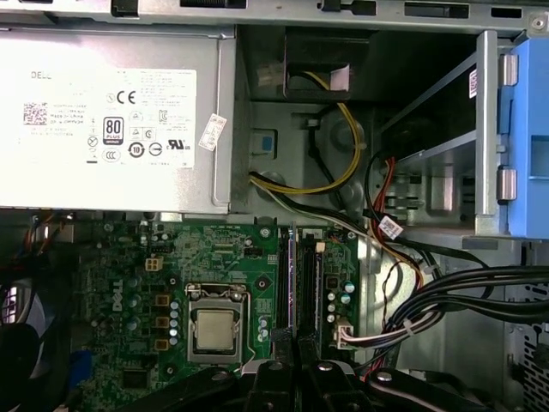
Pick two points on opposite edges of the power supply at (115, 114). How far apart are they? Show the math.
True span ~ 7.8 cm
Endpoints: (112, 209), (118, 27)
Apparent span = sqrt((118 - 112)**2 + (209 - 27)**2) = 182 px
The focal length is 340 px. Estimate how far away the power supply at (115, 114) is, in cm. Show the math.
Distance = focal length * true span / apparent span = 340 * 7.8 / 182 = 14.6 cm
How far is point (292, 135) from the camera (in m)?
0.30
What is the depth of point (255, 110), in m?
0.30
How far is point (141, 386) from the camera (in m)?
0.28
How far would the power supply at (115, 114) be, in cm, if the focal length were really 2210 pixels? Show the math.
Distance = focal length * true span / apparent span = 2210 * 7.8 / 182 = 94.7 cm
